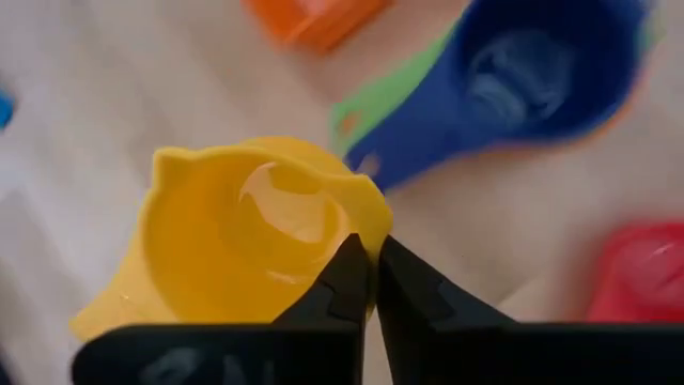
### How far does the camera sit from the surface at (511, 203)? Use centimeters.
Somewhere near 20.6 centimeters.

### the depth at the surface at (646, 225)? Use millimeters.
Depth: 190 millimeters.

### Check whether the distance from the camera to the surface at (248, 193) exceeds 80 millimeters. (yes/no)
Yes.

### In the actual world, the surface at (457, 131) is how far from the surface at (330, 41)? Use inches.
Roughly 4.3 inches.

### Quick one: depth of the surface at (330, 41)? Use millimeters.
Estimated at 217 millimeters.

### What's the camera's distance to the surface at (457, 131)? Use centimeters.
I'd say 15.6 centimeters.

